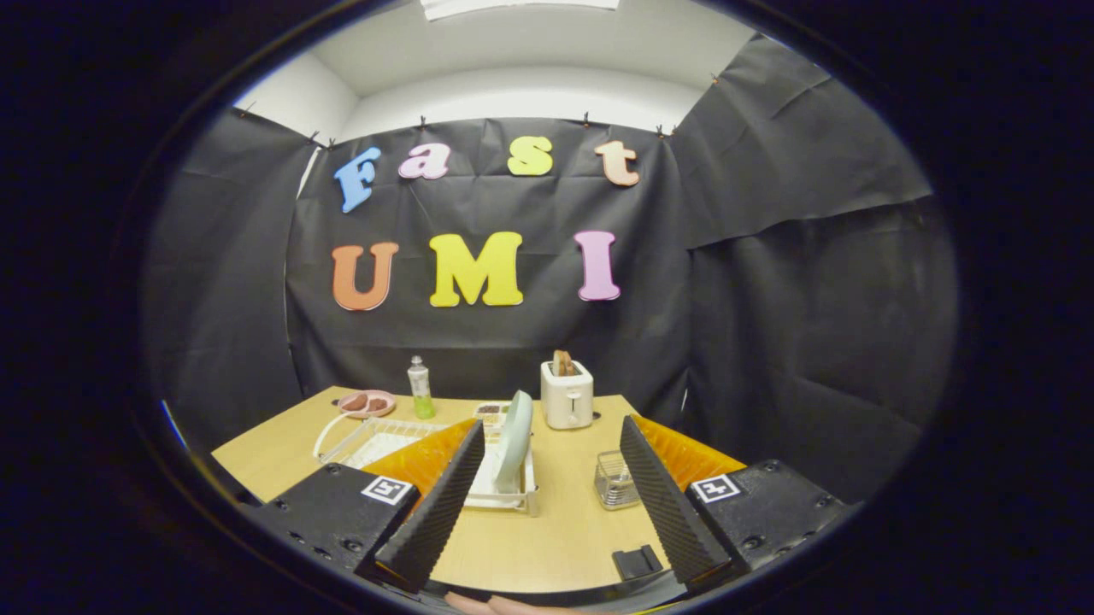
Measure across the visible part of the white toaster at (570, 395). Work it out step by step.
True size ≈ 13.5 cm
Opposite edges: (540, 395), (592, 395)
Size in pixels = 592 - 540 = 52 px
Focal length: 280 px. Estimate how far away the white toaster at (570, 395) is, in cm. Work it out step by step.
Depth = focal length * true size / size in pixels = 280 * 13.5 / 52 = 72.7 cm
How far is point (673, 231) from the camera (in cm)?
105.6
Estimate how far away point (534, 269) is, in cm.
100.9
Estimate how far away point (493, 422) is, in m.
0.695
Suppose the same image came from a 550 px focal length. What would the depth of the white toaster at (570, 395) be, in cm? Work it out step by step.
Depth = focal length * true size / size in pixels = 550 * 13.5 / 52 = 142.8 cm
